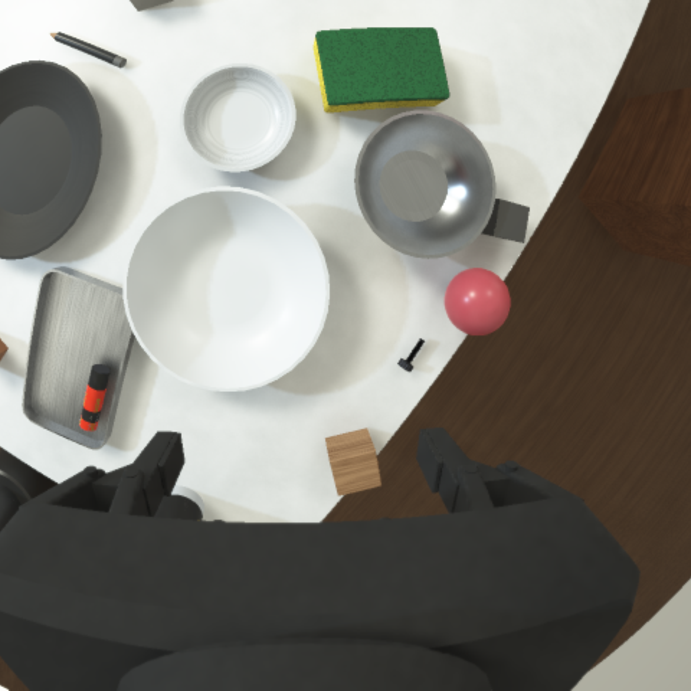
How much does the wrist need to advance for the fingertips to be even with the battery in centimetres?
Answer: 18.1 cm
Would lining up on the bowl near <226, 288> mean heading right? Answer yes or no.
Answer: No
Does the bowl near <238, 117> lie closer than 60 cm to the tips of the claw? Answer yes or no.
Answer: Yes
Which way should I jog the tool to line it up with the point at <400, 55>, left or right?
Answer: Right
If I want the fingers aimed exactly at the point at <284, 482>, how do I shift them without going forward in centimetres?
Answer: Left 1.5 cm, down 16.9 cm
